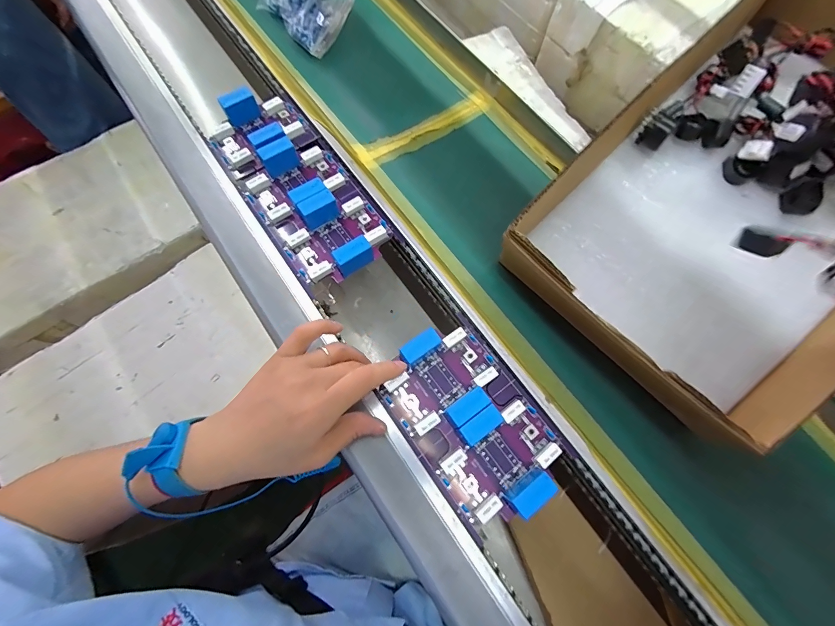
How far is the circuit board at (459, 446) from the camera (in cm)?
30.0
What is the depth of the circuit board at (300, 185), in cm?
37.0
